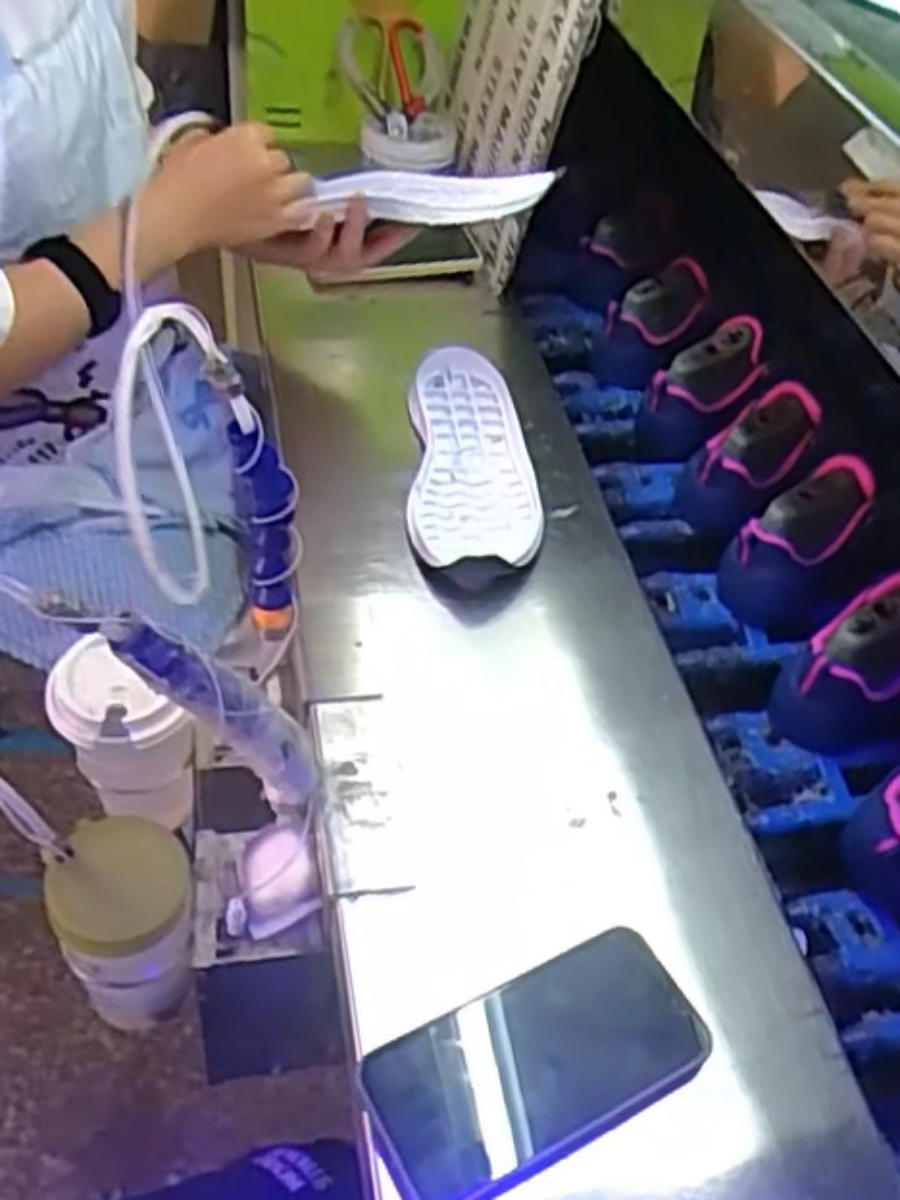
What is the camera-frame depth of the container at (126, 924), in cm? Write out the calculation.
Edge pixels: (119, 816), (119, 1030)
Physical span across the view ~ 12.5 cm
Apparent span = 1030 - 816 = 214 px
Focal length ~ 1110 px
Depth = focal length * physical span / apparent span = 1110 * 12.5 / 214 = 64.8 cm
